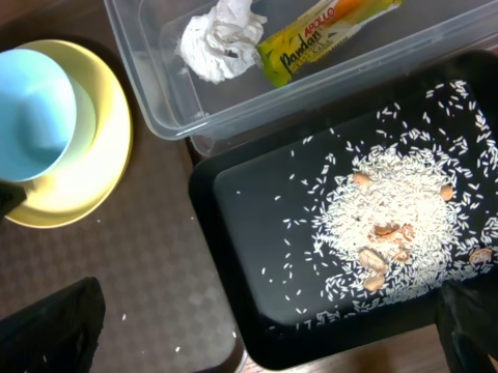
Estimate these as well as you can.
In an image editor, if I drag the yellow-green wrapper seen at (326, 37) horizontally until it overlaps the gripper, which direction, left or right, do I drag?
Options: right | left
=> left
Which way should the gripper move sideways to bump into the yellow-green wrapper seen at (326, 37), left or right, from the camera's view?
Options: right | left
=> right
